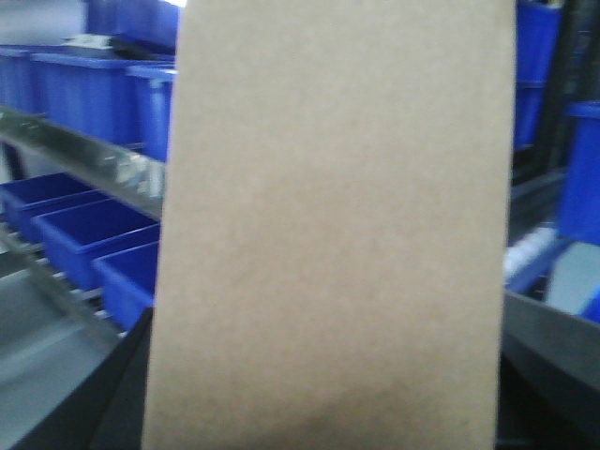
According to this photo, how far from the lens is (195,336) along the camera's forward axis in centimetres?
7.9

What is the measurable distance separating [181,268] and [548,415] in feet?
0.202

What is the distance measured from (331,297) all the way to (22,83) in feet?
4.136

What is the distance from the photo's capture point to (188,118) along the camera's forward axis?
0.077 meters

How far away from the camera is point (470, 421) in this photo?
0.076 meters

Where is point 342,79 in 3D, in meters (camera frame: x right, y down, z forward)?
(0.007, -0.021, 0.075)

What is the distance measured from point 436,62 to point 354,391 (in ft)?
0.182

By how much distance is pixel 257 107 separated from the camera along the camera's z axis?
76 millimetres

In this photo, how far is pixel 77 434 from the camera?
67 millimetres

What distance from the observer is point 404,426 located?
0.076 m

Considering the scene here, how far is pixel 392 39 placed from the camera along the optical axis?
2.95 inches

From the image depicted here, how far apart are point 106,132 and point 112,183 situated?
0.106m

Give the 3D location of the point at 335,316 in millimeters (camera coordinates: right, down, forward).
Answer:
(6, 18, 78)

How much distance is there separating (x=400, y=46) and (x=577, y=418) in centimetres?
6.1

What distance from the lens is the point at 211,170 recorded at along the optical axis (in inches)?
3.03

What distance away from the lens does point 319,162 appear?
7.6 centimetres

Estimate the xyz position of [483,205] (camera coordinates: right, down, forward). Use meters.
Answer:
(0.030, -0.001, 0.077)

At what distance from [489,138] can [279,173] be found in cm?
3.5
